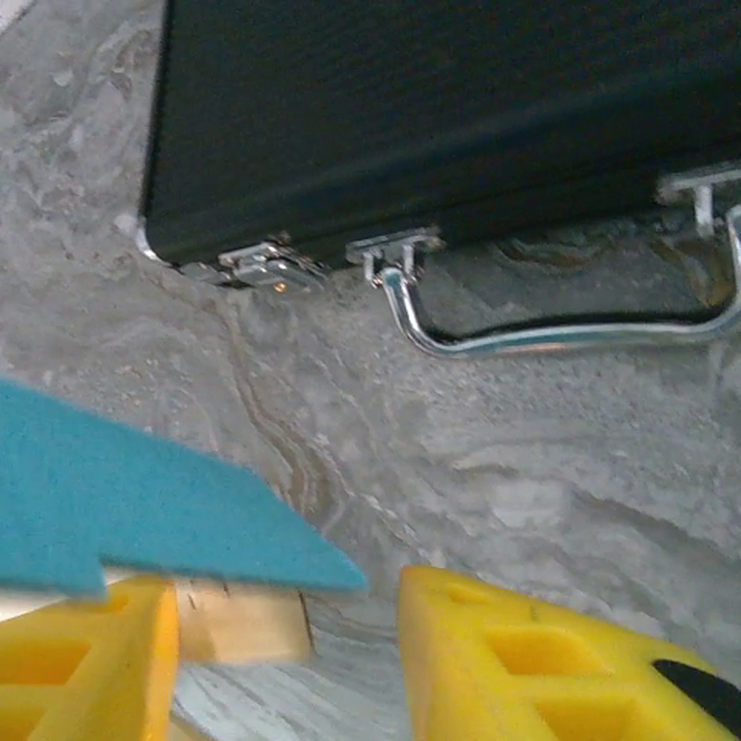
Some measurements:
1. fingers -> the black case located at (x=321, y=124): lateral, vertical, depth, in cm? Round it.
Right by 1 centimetre, up by 6 centimetres, forward by 13 centimetres
